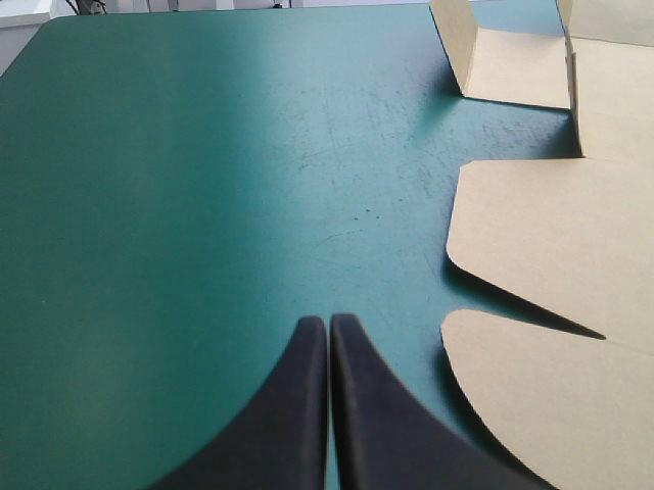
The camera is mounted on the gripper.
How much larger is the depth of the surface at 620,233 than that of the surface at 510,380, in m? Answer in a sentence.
I'd say 0.088 meters.
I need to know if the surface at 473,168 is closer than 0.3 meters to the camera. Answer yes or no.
No.
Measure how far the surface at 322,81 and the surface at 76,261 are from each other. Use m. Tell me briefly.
roughly 0.325 meters
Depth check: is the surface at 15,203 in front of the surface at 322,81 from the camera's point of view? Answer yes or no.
Yes.
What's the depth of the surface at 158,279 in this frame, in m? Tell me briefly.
0.349 meters.
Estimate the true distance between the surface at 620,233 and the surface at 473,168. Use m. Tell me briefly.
0.121 meters
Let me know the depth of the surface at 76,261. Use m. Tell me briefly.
0.362 meters.
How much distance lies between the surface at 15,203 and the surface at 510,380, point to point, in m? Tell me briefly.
About 0.387 meters apart.
